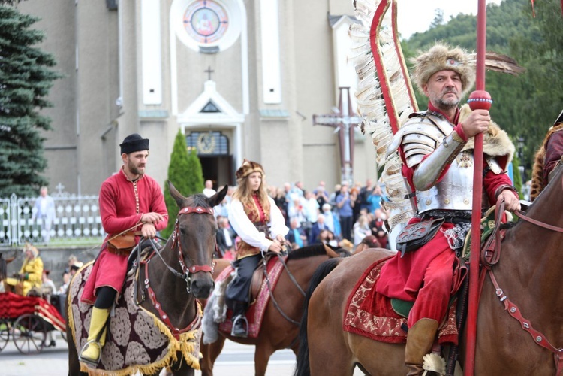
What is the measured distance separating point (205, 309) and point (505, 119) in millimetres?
43381

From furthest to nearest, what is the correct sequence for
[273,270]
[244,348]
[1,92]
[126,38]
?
[126,38] > [1,92] > [244,348] > [273,270]

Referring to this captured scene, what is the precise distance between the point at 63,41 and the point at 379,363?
35501 mm

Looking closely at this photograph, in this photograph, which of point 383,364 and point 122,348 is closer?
point 383,364

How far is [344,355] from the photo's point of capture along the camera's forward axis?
643 centimetres

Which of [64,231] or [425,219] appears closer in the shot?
[425,219]

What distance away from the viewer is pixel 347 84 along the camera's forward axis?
35844mm

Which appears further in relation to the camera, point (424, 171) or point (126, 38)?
point (126, 38)

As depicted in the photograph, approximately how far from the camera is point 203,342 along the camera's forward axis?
1052 cm

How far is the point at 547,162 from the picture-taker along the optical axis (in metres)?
6.36

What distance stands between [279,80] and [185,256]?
2625 centimetres

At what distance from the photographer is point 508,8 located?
30.5 metres

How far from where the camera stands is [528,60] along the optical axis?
2727 cm

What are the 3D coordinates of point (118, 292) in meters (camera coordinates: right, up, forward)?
(-1.48, -0.96, 8.15)

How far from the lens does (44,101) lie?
28438 millimetres

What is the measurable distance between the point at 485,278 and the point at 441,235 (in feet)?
1.50

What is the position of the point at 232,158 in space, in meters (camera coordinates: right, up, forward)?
(-1.93, 1.16, 35.03)

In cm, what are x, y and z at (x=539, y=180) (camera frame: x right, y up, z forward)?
(205, 6, 711)

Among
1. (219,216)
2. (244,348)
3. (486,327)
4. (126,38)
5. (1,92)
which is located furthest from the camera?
(126,38)

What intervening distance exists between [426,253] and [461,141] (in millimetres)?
871

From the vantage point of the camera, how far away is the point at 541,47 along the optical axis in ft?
79.6

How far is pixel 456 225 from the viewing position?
578 cm

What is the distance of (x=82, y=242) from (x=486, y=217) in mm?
21360
